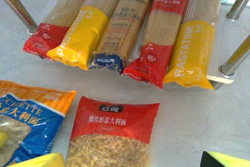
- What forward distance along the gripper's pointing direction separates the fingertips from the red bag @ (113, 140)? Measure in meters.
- 0.170 m
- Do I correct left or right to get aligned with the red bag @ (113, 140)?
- Left
